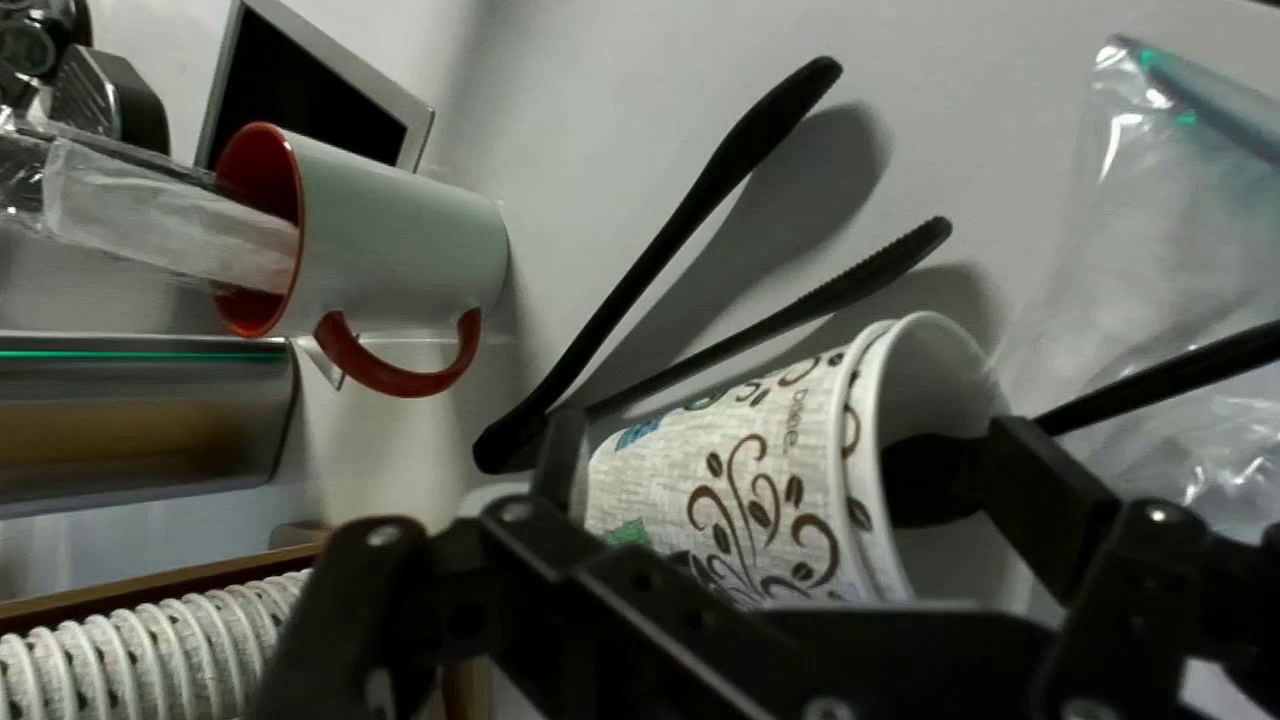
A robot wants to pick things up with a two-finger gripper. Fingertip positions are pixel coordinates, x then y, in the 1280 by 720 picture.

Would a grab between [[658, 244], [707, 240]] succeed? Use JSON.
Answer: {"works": false, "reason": "slips"}

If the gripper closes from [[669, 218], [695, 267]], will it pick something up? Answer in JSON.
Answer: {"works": true}

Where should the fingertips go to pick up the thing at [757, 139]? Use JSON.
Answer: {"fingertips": [[621, 271], [658, 318]]}

